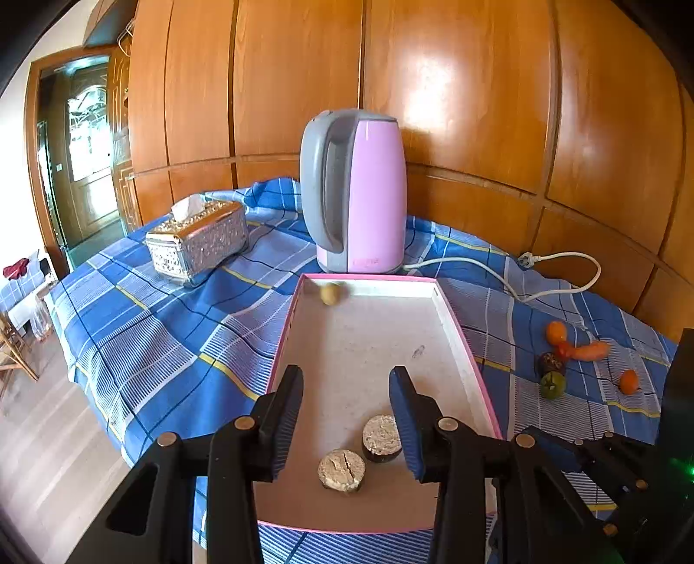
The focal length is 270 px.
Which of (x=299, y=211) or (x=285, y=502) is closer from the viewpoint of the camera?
(x=285, y=502)

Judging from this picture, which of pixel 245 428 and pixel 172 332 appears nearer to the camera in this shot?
pixel 245 428

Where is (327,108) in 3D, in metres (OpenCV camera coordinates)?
(-0.038, -0.421, 0.466)

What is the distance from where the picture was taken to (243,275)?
1.355 ft

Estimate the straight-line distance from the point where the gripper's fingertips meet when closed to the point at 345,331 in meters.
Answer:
0.174

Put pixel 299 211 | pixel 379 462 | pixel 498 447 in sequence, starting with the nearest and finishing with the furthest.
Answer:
pixel 498 447, pixel 379 462, pixel 299 211

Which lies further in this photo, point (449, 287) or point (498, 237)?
point (498, 237)

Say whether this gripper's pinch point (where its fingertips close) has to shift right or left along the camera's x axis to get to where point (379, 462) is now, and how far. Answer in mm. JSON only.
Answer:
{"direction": "right", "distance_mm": 27}

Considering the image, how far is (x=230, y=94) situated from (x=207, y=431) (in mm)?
765

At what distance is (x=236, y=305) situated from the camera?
0.344 meters

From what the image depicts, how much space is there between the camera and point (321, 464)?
0.525 ft

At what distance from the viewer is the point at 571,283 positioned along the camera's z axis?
0.429 meters

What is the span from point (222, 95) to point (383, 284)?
691 millimetres

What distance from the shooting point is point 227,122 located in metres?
0.559

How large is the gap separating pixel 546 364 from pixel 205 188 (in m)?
0.943

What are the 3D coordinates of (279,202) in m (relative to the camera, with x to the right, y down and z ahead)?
(-0.164, -0.251, 0.627)

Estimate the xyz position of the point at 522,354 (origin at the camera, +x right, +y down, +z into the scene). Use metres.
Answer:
(0.227, 0.067, 0.280)

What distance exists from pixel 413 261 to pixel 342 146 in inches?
9.17

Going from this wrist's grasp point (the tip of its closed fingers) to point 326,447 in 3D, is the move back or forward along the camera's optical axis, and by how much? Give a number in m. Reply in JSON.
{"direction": "forward", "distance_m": 0.061}

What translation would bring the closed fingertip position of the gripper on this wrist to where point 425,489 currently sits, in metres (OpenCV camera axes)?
(0.062, 0.109, 0.030)

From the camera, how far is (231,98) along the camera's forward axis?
512 mm

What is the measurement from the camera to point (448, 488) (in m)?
0.050

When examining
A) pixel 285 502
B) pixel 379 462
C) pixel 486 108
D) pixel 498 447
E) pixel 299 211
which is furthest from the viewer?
pixel 299 211

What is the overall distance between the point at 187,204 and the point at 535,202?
645 mm

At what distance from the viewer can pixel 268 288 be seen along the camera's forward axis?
384mm

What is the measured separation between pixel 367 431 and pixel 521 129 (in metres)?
0.542

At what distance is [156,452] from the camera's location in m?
0.052
